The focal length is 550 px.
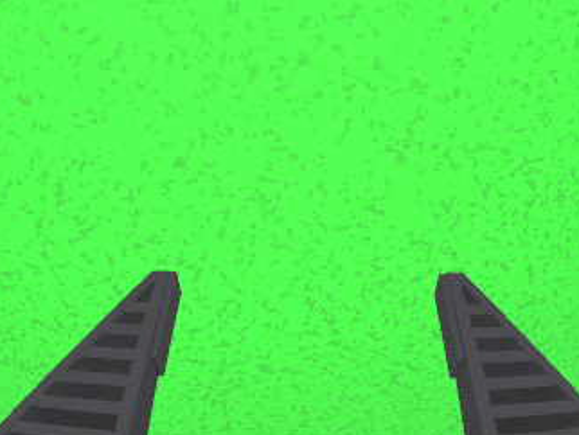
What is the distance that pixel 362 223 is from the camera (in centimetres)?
23.0

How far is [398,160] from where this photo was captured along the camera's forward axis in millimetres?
215

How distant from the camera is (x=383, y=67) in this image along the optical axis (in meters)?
0.193

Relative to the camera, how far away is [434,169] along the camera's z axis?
0.218 m

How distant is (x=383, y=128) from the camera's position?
20.6 centimetres

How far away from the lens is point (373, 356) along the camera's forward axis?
275 millimetres

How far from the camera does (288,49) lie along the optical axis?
0.187 meters

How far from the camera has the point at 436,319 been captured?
264 millimetres
